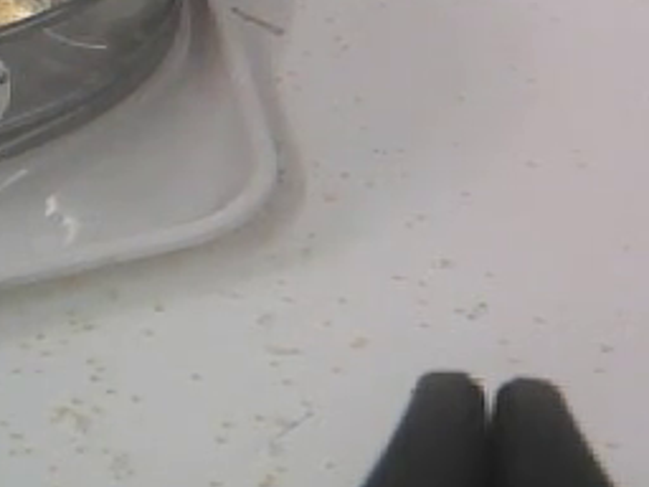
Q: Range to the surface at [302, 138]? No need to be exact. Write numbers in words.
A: four hundred twenty-three millimetres
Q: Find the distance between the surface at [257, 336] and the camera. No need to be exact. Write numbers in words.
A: three hundred fifty-six millimetres
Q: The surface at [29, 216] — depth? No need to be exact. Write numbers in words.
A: four hundred three millimetres
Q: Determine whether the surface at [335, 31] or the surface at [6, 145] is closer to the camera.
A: the surface at [6, 145]
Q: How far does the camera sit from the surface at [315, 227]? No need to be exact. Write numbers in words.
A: three hundred eighty-eight millimetres
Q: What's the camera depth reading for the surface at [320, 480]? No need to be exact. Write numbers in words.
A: three hundred sixteen millimetres
